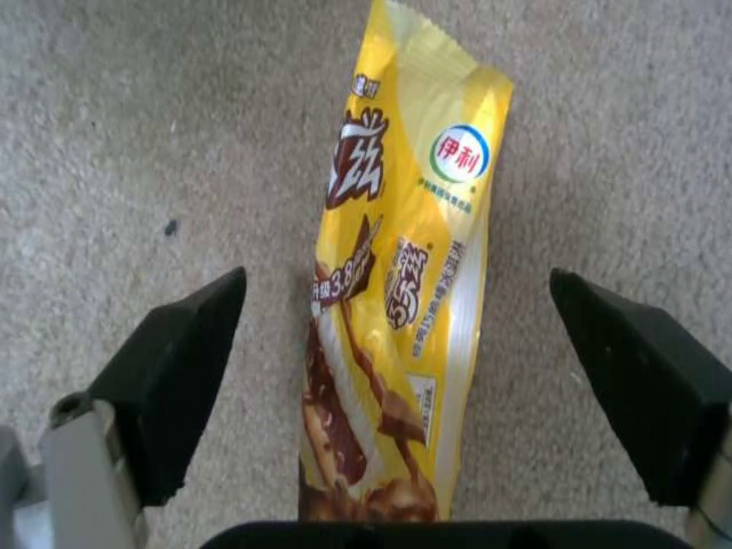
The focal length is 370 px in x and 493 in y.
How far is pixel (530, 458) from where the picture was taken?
158 mm
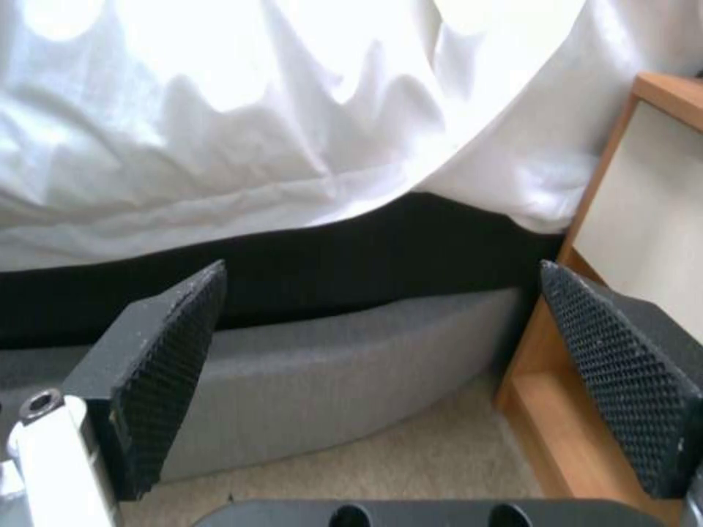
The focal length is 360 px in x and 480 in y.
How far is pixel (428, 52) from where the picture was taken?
258 mm
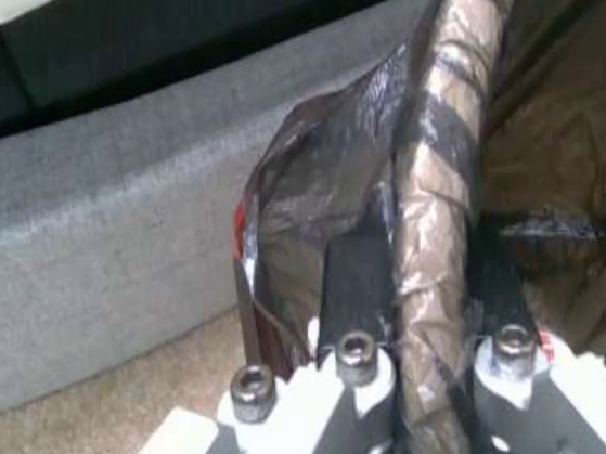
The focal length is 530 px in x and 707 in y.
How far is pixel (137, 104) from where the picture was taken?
336 mm
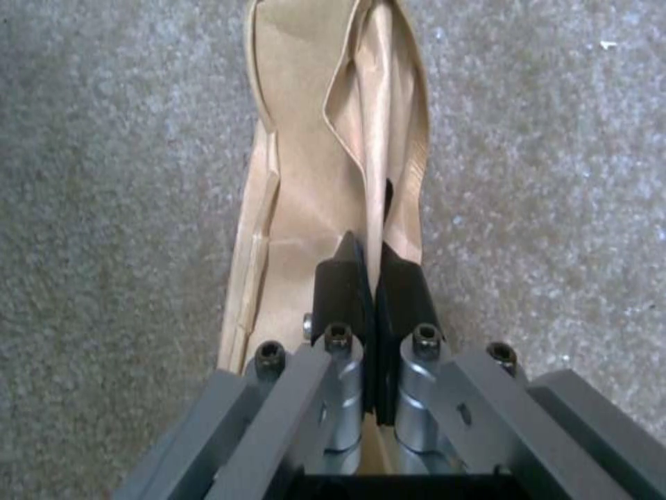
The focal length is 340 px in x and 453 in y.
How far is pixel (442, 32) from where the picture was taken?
167 mm
